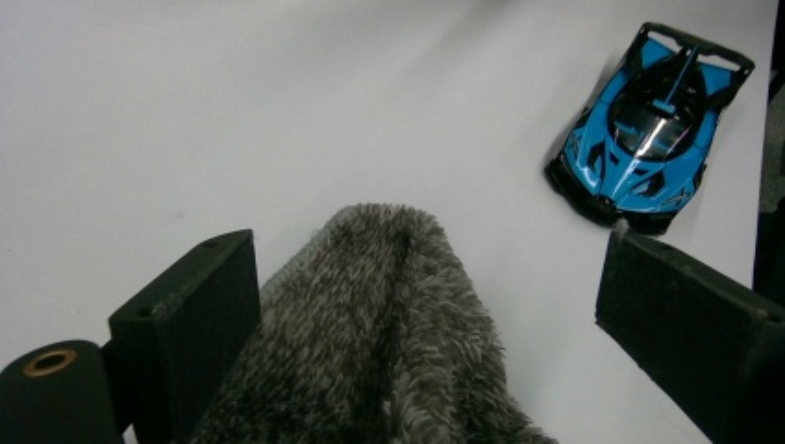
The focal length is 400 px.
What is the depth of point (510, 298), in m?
0.181
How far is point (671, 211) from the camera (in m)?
0.193
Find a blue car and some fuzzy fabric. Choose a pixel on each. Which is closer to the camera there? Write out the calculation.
Blue car: pixel (628, 165), depth ≈ 20.1 cm
Fuzzy fabric: pixel (369, 365), depth ≈ 13.8 cm
Compare the depths: 13.8 < 20.1
Answer: fuzzy fabric
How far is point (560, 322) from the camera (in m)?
0.175
